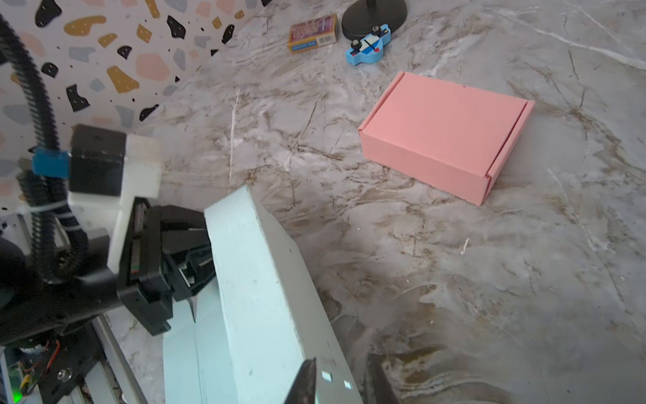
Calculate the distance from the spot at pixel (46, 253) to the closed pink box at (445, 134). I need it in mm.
336 millimetres
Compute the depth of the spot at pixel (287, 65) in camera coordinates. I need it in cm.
52.7 centimetres
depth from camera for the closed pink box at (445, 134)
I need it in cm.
29.2 centimetres
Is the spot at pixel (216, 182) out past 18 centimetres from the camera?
yes
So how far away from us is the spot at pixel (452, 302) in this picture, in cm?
25.0 centimetres
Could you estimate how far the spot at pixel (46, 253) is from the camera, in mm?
196 millimetres
